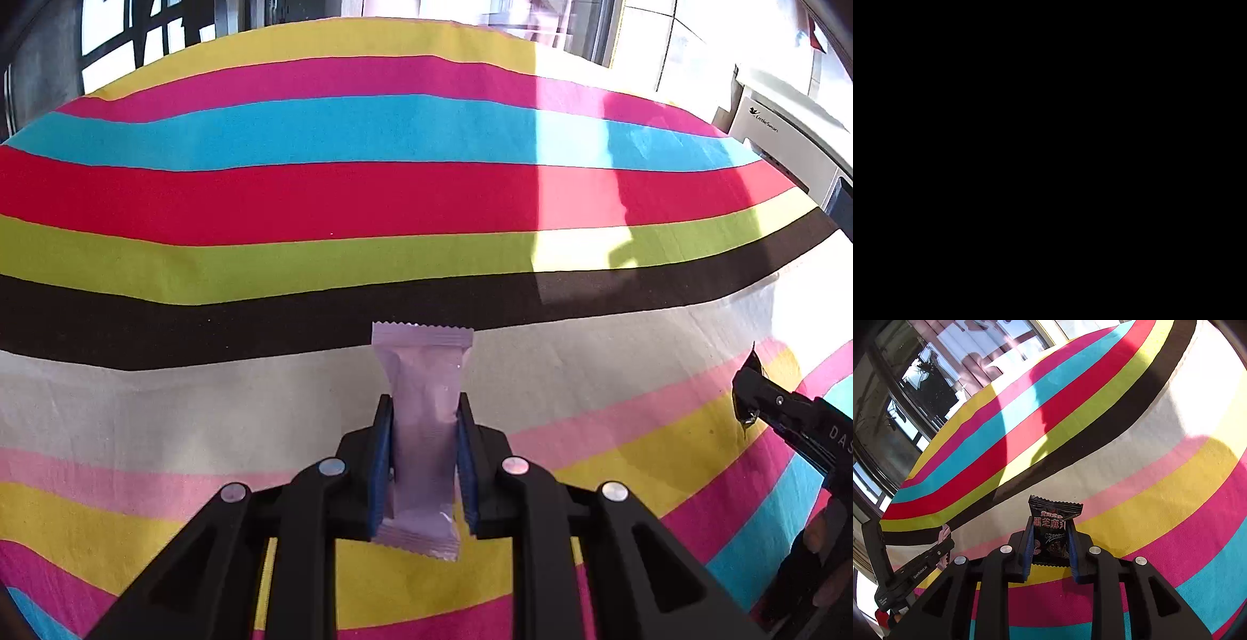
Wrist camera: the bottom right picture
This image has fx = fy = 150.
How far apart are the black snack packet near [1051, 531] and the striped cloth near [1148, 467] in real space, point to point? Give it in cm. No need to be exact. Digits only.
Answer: 11
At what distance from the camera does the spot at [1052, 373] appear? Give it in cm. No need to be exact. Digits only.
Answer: 26
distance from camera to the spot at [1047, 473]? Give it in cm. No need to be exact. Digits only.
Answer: 21
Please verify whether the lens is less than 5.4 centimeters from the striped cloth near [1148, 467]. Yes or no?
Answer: No
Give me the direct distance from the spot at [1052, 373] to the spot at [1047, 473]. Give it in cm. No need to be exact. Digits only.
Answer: 22
